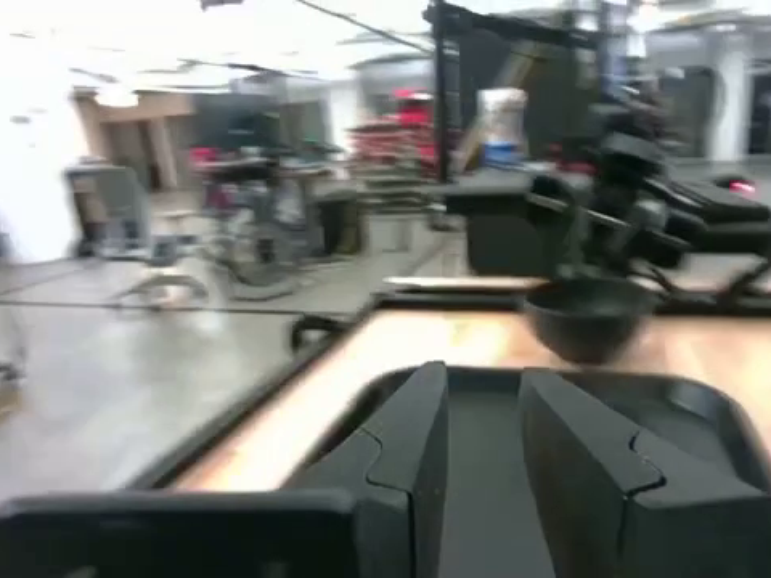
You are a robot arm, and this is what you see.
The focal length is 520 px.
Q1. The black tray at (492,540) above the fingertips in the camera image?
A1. No

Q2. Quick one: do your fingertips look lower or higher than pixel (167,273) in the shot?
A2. Lower

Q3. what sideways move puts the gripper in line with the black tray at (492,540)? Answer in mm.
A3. Right 26 mm

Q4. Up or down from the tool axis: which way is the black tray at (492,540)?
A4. Down

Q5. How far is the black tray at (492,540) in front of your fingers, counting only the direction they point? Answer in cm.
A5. 17.9 cm

